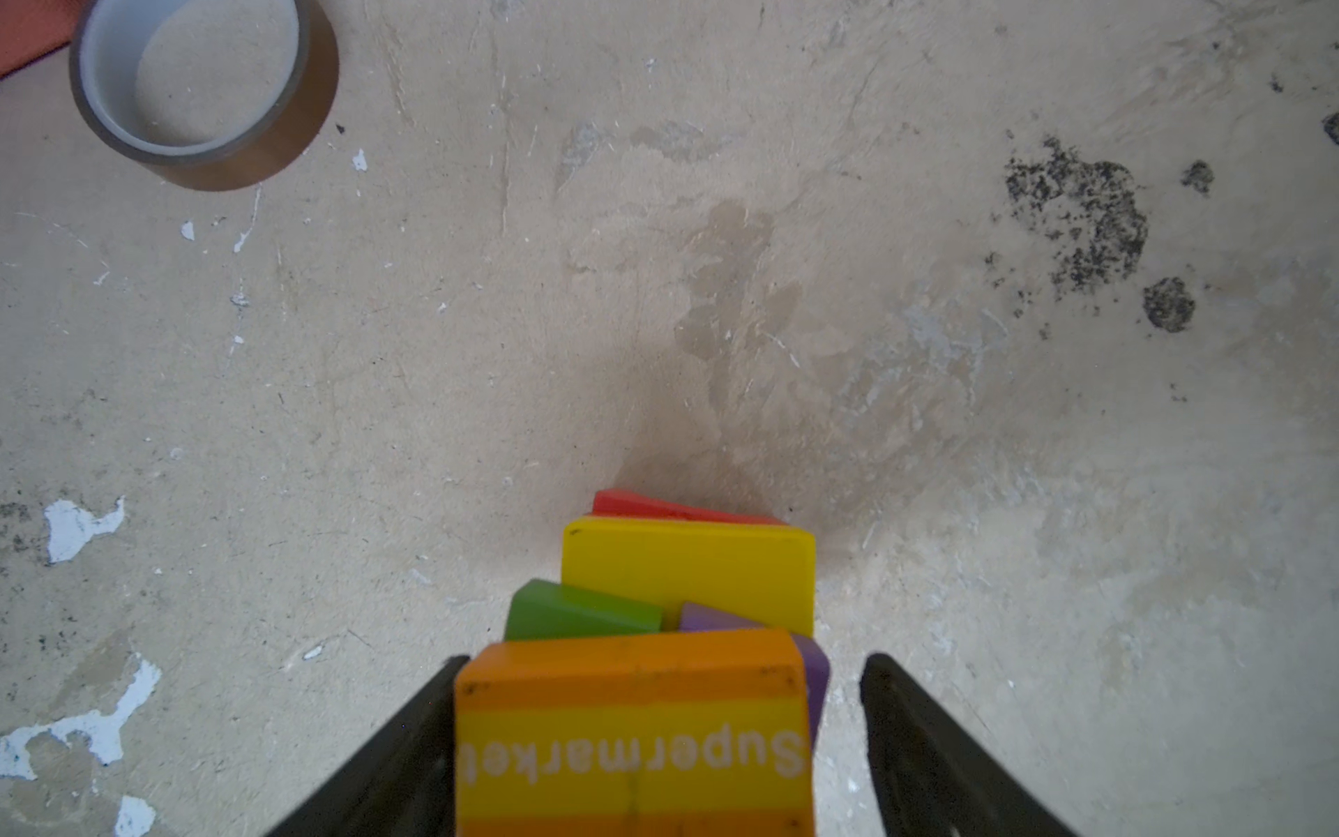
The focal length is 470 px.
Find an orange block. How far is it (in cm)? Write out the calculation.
Pixel: (648, 736)
Endpoints: (456, 733), (807, 733)
Apparent span = 807 - 456 = 351 px
Actual span ≈ 5.0 cm
Depth = focal length * actual span / apparent span = 470 * 5.0 / 351 = 6.7 cm
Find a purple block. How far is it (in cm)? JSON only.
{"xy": [699, 617], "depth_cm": 10.1}
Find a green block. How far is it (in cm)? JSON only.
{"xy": [555, 612], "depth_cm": 8.9}
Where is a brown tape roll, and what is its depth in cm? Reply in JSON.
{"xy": [234, 161], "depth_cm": 17.6}
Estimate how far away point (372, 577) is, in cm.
16.8
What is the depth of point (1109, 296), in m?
0.172
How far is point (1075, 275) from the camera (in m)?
0.173
